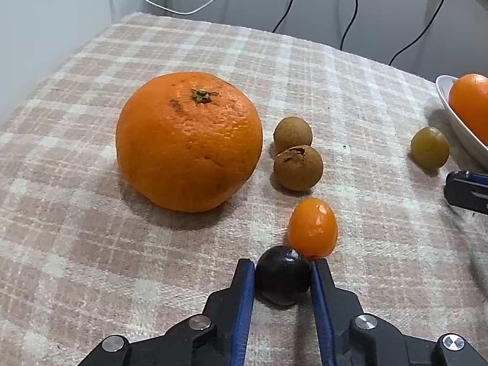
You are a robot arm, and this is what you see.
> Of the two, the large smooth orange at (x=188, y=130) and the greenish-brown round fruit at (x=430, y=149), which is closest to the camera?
The closer one is the large smooth orange.
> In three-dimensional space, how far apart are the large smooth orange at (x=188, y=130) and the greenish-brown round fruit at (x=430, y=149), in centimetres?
I get 17 cm.
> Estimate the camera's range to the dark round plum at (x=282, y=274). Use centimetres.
Its depth is about 11 cm.
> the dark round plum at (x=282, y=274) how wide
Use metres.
It measures about 0.02 m.
